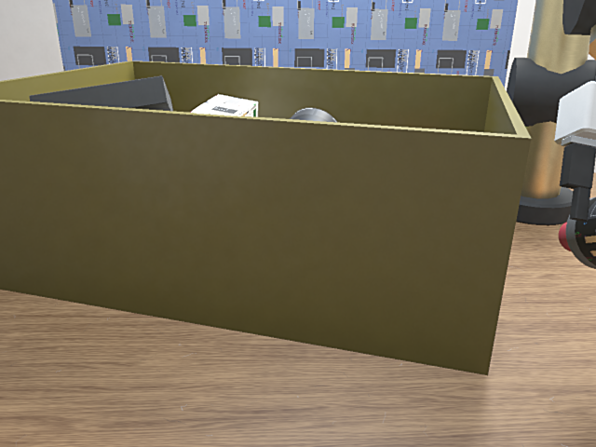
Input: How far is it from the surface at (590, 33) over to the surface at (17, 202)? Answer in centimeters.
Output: Between the surface at (590, 33) and the surface at (17, 202), the distance is 59 cm.
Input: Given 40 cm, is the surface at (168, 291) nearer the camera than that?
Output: no
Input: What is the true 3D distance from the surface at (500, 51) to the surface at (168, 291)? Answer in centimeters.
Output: Measured in 3D, the distance from the surface at (500, 51) to the surface at (168, 291) is 96 cm.
